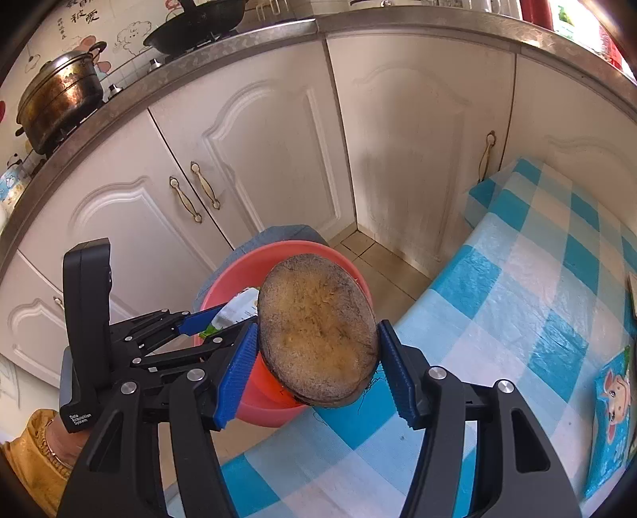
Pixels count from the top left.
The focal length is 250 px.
Input: I want the one farther from the camera, the blue-and-white checked tablecloth at pixel (518, 311) or the bucket at pixel (235, 275).
Output: bucket
Input: checking depth order, pixel (305, 114) or the wrapper at pixel (239, 307) nearer the camera?
Output: wrapper at pixel (239, 307)
Input: Pixel (248, 352) and pixel (469, 191): which of them is farther from the lens?
Output: pixel (469, 191)
